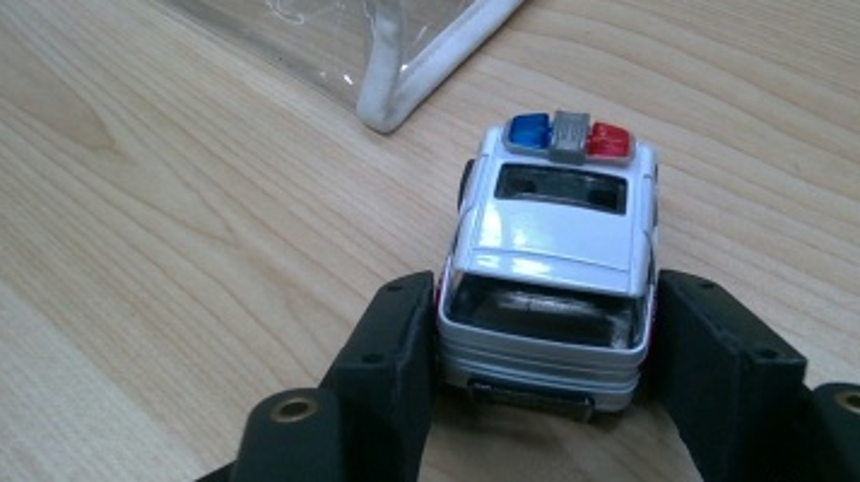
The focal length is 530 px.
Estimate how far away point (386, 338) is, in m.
0.074
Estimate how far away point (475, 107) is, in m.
0.153
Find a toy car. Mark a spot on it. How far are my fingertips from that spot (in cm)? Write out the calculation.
Where the fingertips would meet: pixel (544, 305), depth ≈ 11.2 cm
Toy car: pixel (548, 280), depth ≈ 7.9 cm
Ahead = object depth - fingertip depth = 7.9 - 11.2 = -3.3 cm
Right of the fingertips ≈ -0.2 cm
Down from the fingertips ≈ -0.6 cm
Distance = sqrt(ahead^2 + right^2 + down^2) = sqrt((-3.3)^2 + (-0.2)^2 + (-0.6)^2) = 3.4 cm
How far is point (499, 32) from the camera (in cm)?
17.0
